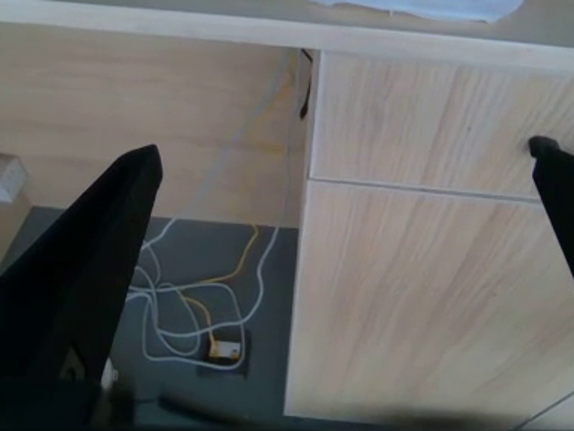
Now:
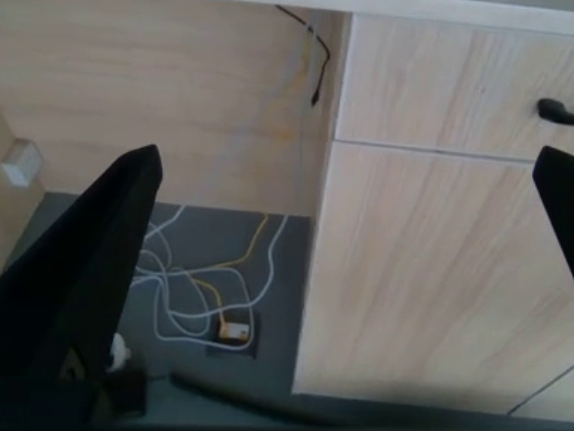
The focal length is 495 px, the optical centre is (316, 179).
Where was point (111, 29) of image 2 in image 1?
[90, 43]
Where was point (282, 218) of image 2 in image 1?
[273, 232]
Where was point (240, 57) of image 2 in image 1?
[225, 70]
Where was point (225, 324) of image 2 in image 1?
[216, 343]
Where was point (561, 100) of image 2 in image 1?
[554, 138]
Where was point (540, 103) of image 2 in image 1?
[532, 141]
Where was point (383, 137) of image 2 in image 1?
[363, 176]
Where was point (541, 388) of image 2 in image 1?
[541, 410]
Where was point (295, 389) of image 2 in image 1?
[287, 411]
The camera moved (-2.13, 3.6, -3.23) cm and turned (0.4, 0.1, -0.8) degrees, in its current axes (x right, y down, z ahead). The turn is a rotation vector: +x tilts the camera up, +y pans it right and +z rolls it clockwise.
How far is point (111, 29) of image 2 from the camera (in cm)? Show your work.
Same point in image 1: (90, 43)
Lens distortion: small
With the camera's turn undone = (90, 43) rotated by (-0.4, -0.1, 0.8) degrees = (91, 43)
Parallax in x = 91 - 111 = -20 px
Pixels from centre = 91 - 316 = -225 px
Depth = (focal length * move right - pixels from centre * move ahead) / parallax = (495 * (-2.13) - (-225) * (-3.23)) / (-20) = (-1054.35 - 726.75) / (-20) = -1781.1 / (-20) = 89.1 cm
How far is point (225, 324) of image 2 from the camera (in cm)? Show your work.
Same point in image 1: (216, 343)
Lens distortion: small
With the camera's turn undone = (216, 343) rotated by (-0.4, -0.1, 0.8) degrees = (213, 345)
Parallax in y = 345 - 324 = 21 px
Pixels from centre = 345 - 179 = 166 px
Depth = (focal length * move down - pixels from centre * move ahead) / parallax = (495 * 3.6 - 166 * (-3.23)) / 21 = (1782 - (-536.18)) / 21 = 2318.18 / 21 = 110.4 cm
